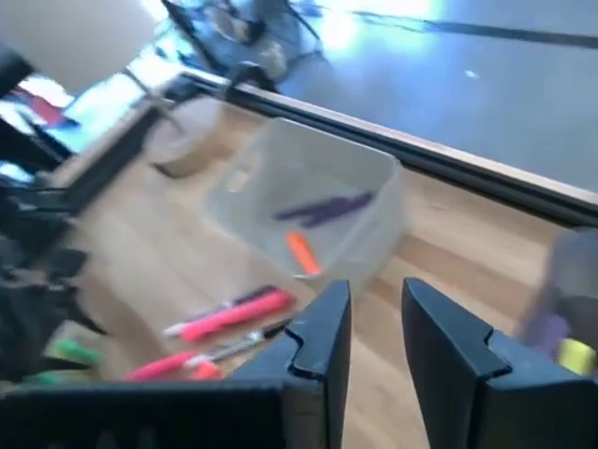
The depth of the point at <146, 195> is twenty-six inches.
The distance of the point at <327, 54> from the point at <469, 432> is about ninety-nine inches.
Between the point at <305, 59> and the point at <10, 201>, the object deeper in the scene is the point at <305, 59>.
The distance from the camera to the point at <327, 54> is ninety-three inches.
From the camera, the point at <289, 116> is more distant than the point at <475, 333> by twenty inches.
In the real scene, the point at <289, 116> and the point at <10, 201> are separated by seventeen inches, point to point.
